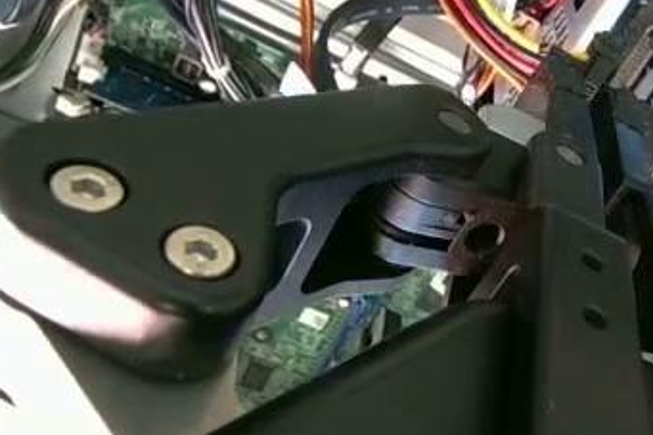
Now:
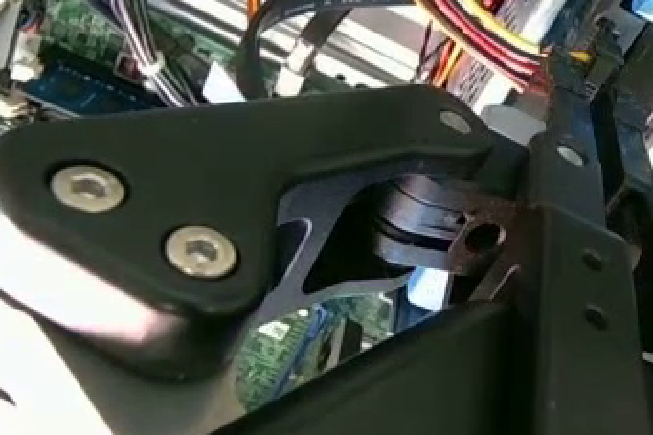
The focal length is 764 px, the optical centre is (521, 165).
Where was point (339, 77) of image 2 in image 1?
[382, 79]
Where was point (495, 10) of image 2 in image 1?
[540, 18]
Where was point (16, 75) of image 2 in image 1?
[82, 77]
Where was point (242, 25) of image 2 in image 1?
[295, 31]
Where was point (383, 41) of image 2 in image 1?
[431, 47]
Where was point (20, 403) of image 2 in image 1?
on the gripper
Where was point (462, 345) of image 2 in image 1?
on the gripper
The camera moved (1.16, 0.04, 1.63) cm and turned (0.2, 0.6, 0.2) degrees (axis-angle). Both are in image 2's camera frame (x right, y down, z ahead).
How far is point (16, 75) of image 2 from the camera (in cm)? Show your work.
Match in image 1: (82, 77)
Lens distortion: too large to triangulate
Depth ≈ 28.0 cm
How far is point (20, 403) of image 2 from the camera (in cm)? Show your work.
Match in image 1: it moves with the camera, so can't triangulate
Depth ≈ 7.3 cm
